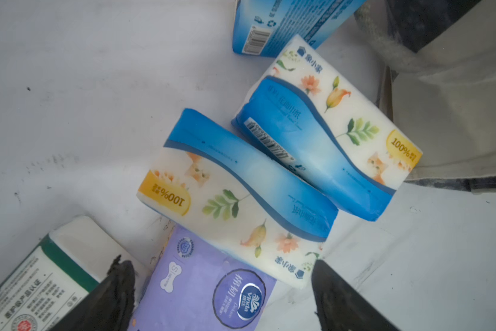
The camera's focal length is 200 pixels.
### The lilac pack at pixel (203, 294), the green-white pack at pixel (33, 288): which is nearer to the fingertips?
The lilac pack.

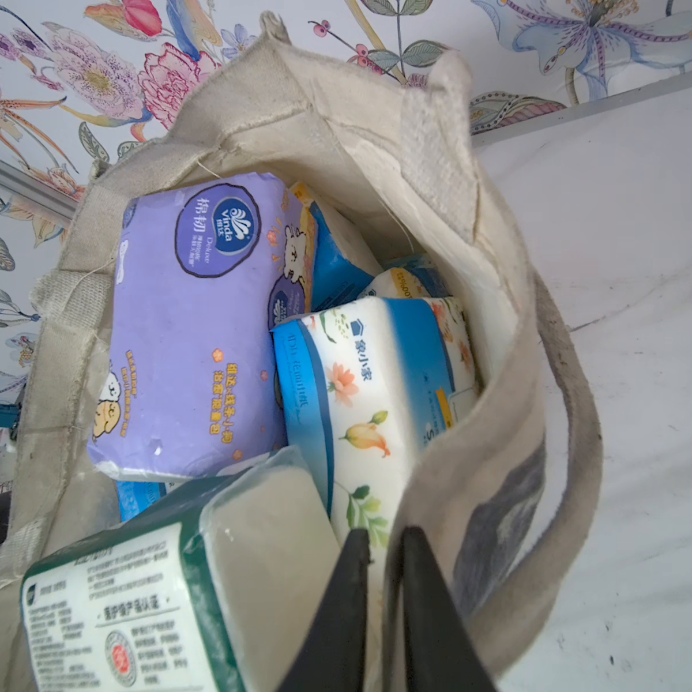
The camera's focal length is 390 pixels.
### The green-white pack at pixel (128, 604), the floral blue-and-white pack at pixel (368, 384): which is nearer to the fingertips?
The floral blue-and-white pack.

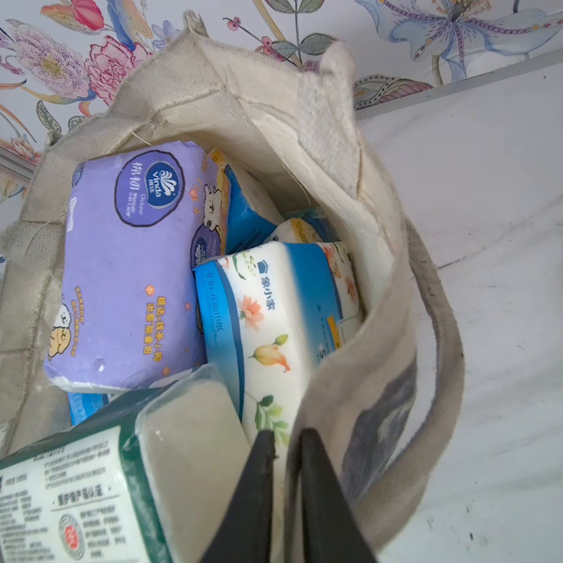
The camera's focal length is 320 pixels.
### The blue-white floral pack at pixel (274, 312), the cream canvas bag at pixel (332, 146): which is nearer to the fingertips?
The blue-white floral pack.

